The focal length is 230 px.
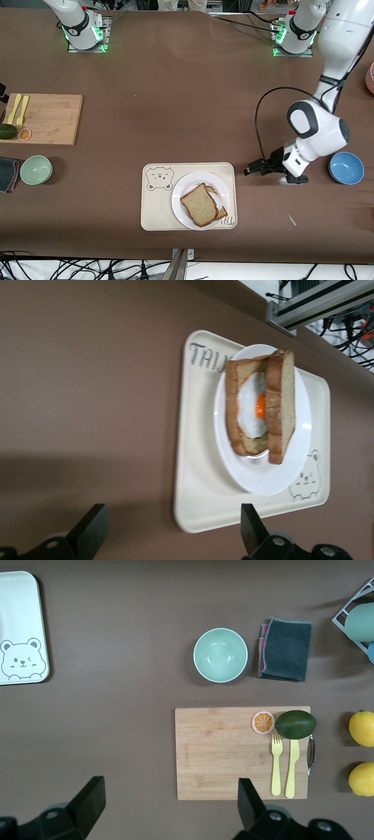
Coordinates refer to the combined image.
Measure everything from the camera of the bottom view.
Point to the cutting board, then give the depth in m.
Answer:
(233, 752), 0.561 m

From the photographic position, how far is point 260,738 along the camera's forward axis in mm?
553

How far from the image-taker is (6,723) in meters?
0.590

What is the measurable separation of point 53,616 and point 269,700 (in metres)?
0.574

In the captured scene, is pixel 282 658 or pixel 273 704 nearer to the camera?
pixel 282 658

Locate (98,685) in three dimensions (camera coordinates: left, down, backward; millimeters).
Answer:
(227, -39, -572)

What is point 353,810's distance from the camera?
1.902 ft

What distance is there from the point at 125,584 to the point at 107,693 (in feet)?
0.889

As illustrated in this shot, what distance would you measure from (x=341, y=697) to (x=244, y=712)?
242 mm

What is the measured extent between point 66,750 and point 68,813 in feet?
1.815

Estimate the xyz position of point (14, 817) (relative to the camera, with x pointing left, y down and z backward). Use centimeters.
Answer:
(47.2, 31.7, -61.0)

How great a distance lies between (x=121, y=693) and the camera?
57.2 centimetres

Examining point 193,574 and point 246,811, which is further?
point 193,574

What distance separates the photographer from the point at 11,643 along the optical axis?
56.5 cm

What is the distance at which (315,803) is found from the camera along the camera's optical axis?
58.1 cm

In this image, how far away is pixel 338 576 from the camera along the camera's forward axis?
52.4 centimetres

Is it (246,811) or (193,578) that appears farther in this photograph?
(193,578)

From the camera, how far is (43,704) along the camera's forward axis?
58.2 centimetres
